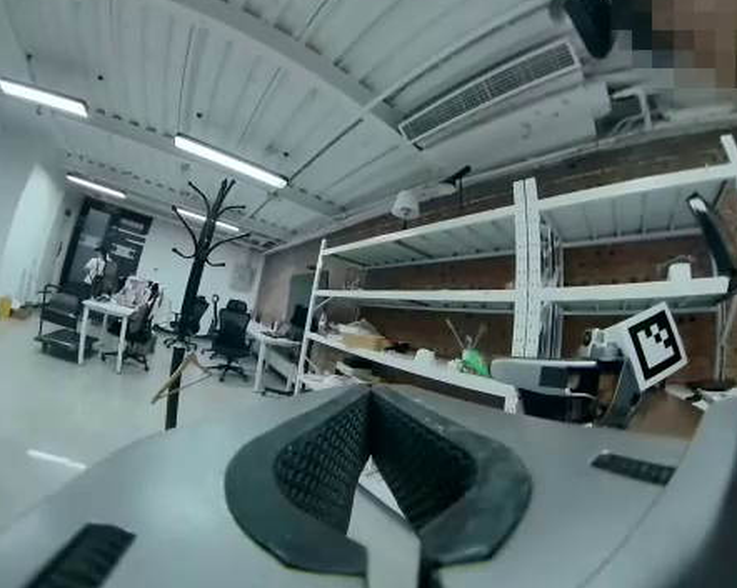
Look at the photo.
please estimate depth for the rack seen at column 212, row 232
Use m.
Its depth is about 0.98 meters.
